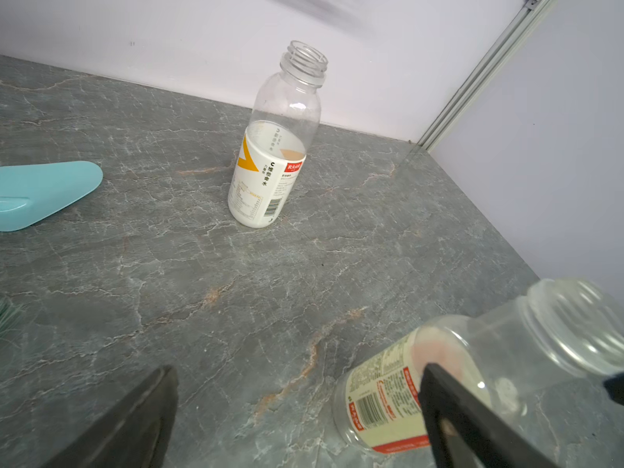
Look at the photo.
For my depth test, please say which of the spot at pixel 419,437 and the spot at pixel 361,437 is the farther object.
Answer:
spot at pixel 361,437
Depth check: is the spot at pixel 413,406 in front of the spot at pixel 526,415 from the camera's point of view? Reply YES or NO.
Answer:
YES.
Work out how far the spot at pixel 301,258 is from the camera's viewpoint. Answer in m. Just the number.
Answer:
0.331
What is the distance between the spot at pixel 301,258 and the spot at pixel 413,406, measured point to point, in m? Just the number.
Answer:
0.193
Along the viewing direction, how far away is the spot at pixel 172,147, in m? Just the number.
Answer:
0.345
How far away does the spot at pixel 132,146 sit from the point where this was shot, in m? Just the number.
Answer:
0.315
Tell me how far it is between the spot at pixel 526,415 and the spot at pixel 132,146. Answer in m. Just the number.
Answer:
0.581
